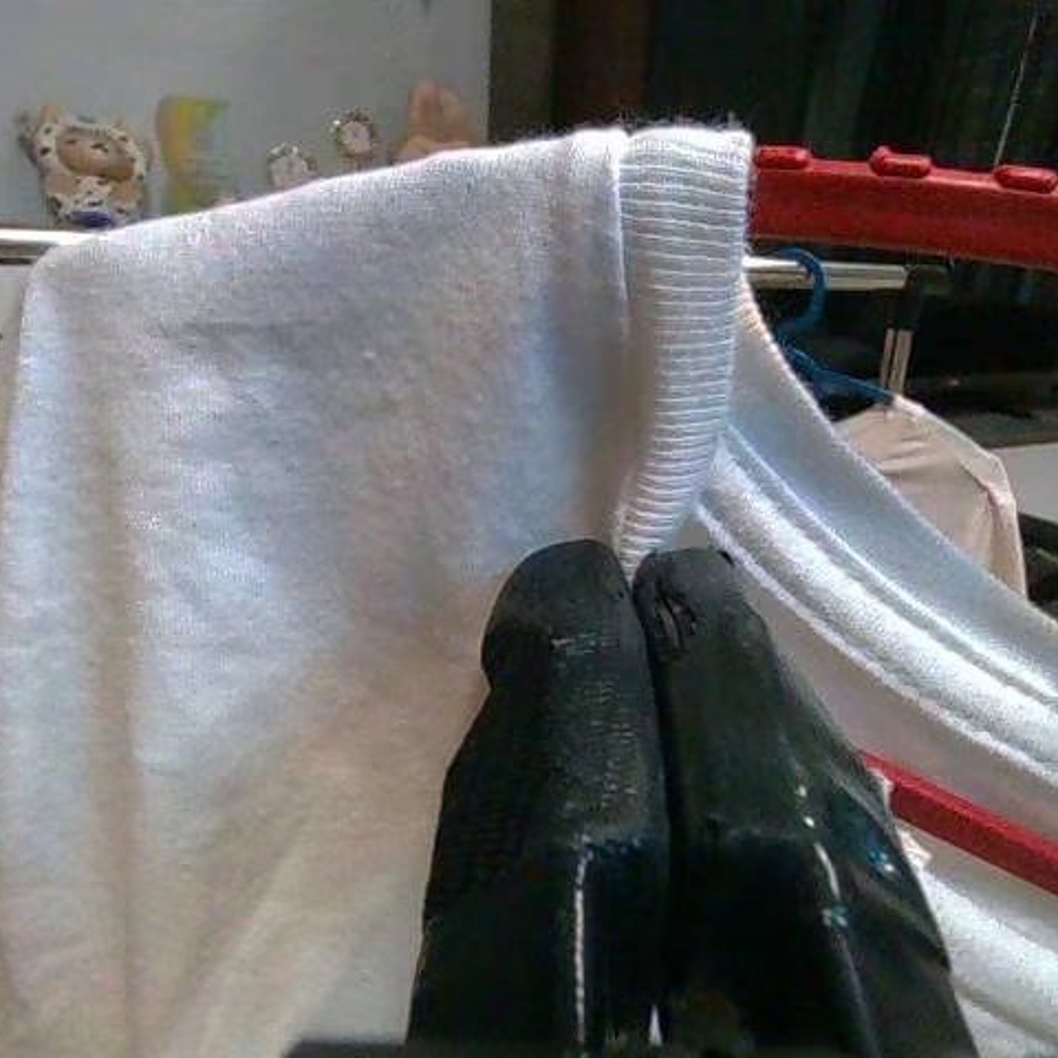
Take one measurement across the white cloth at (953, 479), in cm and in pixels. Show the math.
Physical size ≈ 15.9 cm
Opposite edges: (877, 406), (1021, 546)
Apparent size = sqrt((1021 - 877)^2 + (546 - 406)^2) = 201 px
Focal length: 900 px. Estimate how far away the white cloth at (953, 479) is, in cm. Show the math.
Depth = focal length * physical size / apparent size = 900 * 15.9 / 201 = 71.2 cm
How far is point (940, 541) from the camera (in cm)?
11.1
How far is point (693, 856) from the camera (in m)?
0.060
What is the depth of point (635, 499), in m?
0.099
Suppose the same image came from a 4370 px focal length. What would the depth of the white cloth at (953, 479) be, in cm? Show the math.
Depth = focal length * physical size / apparent size = 4370 * 15.9 / 201 = 345.7 cm
